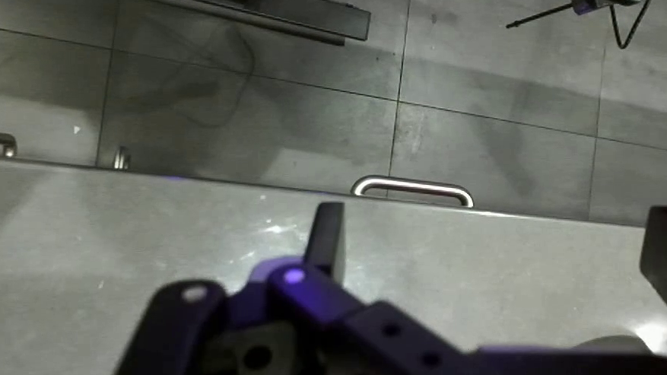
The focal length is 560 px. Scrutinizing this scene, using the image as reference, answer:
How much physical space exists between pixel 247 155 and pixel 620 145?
105.3 centimetres

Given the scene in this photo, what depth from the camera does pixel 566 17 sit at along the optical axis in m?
1.46

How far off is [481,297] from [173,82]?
3.185 ft

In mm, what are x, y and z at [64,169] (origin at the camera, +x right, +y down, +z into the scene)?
(-118, -8, 262)

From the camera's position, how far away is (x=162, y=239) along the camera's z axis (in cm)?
27.3

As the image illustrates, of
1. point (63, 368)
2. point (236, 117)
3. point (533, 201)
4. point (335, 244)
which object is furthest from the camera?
point (533, 201)

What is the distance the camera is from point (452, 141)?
136.2 centimetres

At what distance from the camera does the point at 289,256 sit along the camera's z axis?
0.942ft

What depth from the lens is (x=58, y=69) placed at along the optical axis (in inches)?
43.31

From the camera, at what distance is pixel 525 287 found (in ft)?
1.09

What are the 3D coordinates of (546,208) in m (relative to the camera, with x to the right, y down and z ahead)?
(0.574, 0.058, 1.455)

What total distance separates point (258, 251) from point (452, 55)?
117.4cm

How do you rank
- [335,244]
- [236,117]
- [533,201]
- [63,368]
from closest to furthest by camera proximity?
[335,244] → [63,368] → [236,117] → [533,201]

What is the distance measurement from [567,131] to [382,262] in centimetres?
133.1

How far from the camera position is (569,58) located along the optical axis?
146.3 centimetres

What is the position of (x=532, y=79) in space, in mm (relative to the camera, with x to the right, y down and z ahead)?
(528, -288, 1429)

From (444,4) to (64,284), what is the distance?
49.06 inches

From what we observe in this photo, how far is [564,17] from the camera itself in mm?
1453

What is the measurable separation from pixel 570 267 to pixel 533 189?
1.17 meters

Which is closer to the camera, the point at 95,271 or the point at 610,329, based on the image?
the point at 95,271

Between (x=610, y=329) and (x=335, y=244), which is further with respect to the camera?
(x=610, y=329)

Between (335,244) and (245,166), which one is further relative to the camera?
(245,166)

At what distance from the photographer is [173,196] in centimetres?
27.3
